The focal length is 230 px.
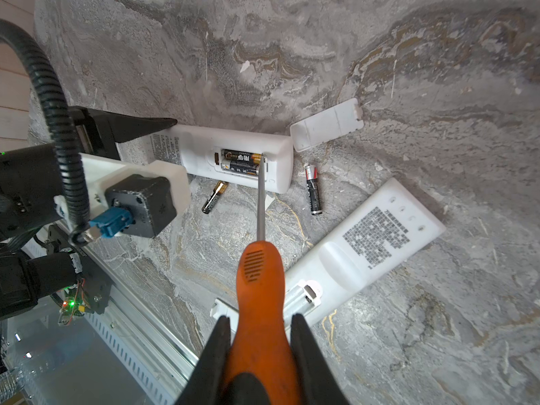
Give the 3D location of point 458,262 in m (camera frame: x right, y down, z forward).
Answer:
(0.138, 0.041, 0.176)

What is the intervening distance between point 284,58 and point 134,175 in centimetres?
16.4

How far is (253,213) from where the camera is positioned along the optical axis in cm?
24.2

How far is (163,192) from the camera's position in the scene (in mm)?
140

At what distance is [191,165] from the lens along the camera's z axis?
0.239 metres

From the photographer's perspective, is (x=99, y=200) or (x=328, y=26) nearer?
(x=99, y=200)

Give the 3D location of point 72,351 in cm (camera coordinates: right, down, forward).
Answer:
(-40.8, 29.0, 44.8)

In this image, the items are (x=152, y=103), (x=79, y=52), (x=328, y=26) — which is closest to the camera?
(x=328, y=26)

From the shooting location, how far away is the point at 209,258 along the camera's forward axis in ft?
0.898

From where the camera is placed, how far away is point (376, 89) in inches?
7.24

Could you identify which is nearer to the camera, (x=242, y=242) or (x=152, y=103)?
(x=242, y=242)

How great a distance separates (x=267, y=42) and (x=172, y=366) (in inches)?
15.96

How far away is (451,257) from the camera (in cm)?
17.7

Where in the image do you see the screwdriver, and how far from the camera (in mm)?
(259, 280), 87 mm

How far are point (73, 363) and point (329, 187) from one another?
61.9 cm

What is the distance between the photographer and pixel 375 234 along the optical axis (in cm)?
17.9

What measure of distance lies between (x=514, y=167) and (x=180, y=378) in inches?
16.34

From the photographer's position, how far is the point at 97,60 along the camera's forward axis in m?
0.324

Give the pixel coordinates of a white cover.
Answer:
(220, 311)
